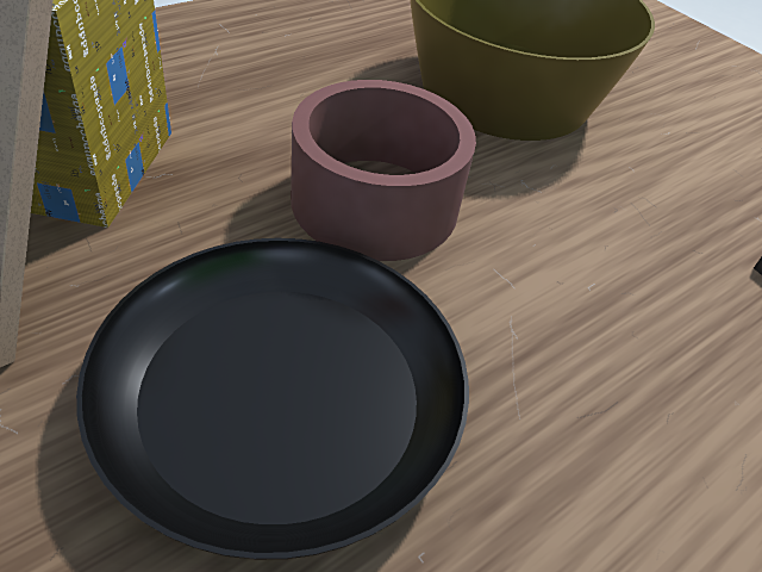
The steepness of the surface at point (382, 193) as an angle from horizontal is 90 degrees.
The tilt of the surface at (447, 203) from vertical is 0 degrees.
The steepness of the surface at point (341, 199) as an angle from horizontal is 90 degrees.
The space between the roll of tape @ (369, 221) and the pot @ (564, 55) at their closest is 1.6 in.
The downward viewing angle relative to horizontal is 46 degrees.
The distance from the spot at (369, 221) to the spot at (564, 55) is 10.2 in.
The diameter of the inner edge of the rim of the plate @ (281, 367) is 5.7 in.
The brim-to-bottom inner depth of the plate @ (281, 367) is 0.7 in.
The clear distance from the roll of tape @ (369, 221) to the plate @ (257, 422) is 0.6 in.
